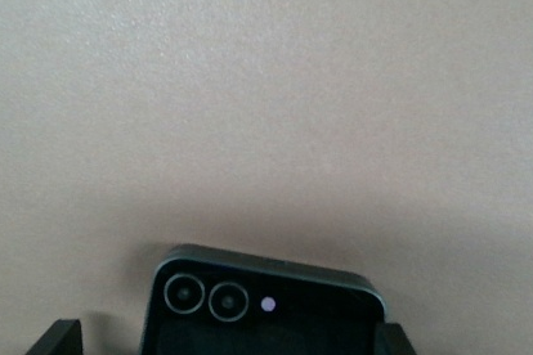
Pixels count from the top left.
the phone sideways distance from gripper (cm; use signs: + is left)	-0.8
